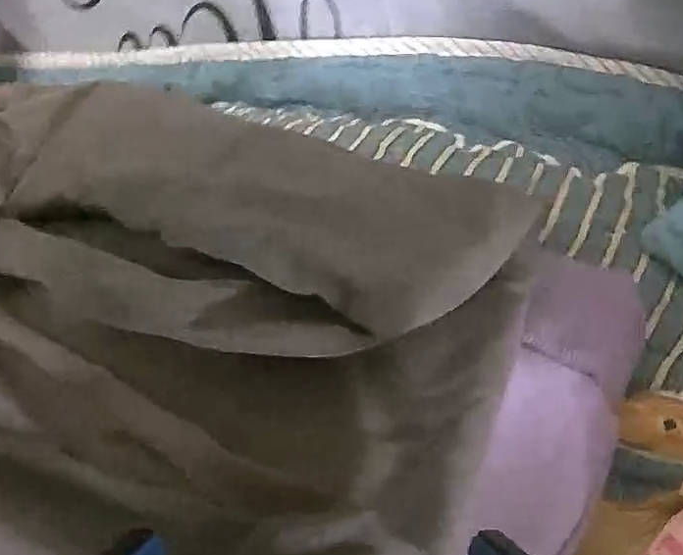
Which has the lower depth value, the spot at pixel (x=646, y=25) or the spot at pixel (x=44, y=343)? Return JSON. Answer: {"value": "spot at pixel (x=44, y=343)"}
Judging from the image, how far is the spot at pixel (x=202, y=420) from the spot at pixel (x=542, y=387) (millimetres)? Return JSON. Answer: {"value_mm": 105}
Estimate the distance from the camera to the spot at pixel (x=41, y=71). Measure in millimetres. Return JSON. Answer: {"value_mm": 545}
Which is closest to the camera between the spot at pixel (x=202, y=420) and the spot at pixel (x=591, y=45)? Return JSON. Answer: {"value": "spot at pixel (x=202, y=420)"}
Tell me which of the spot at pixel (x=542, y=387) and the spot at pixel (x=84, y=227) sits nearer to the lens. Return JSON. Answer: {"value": "spot at pixel (x=542, y=387)"}
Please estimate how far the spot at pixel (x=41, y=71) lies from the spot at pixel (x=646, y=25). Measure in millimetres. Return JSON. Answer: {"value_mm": 451}
